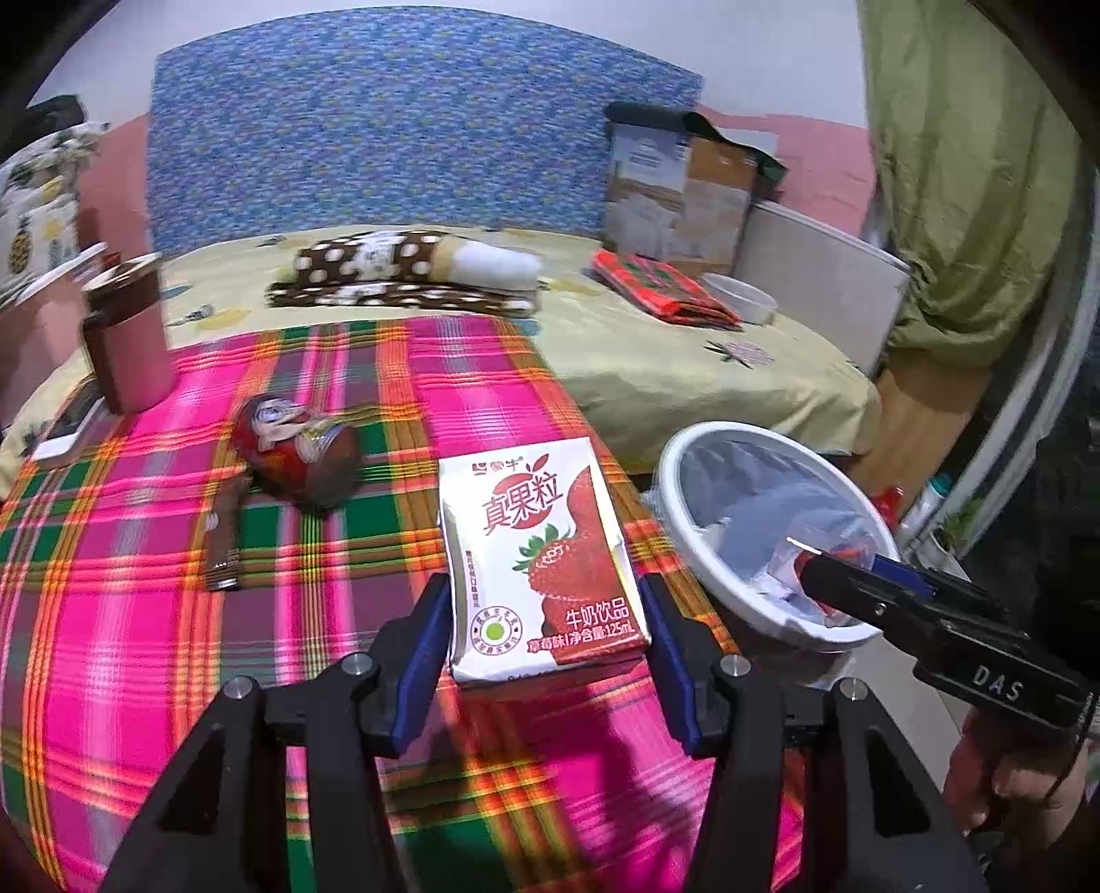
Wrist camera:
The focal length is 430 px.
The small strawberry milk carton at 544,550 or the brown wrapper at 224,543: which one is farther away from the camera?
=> The more distant is the brown wrapper.
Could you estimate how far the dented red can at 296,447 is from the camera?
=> 20.5 centimeters, roughly.
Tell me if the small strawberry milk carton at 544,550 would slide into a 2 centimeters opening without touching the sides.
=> No.
